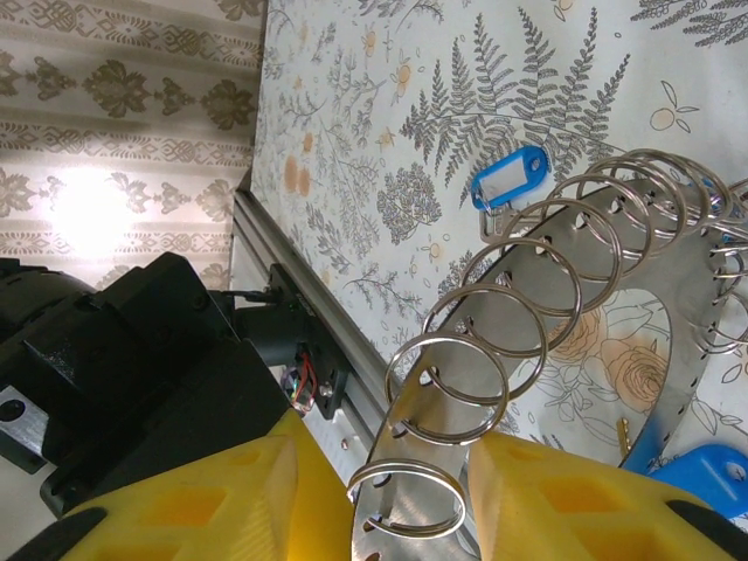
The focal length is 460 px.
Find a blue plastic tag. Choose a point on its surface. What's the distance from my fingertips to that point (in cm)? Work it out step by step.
Where the fingertips would meet: pixel (383, 454), depth ≈ 9.3 cm
Blue plastic tag: pixel (494, 187), depth ≈ 23.5 cm
Ahead = object depth − fingertip depth = 23.5 − 9.3 = 14.2 cm
Right of the fingertips ≈ 5.9 cm
Down from the fingertips ≈ -8.3 cm
Total distance = √(ahead² + right² + down²) = √(14.2² + 5.9² + (-8.3)²) = 17.5 cm
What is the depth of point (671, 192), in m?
0.117
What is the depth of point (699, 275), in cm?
14.6
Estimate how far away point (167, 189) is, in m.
0.650
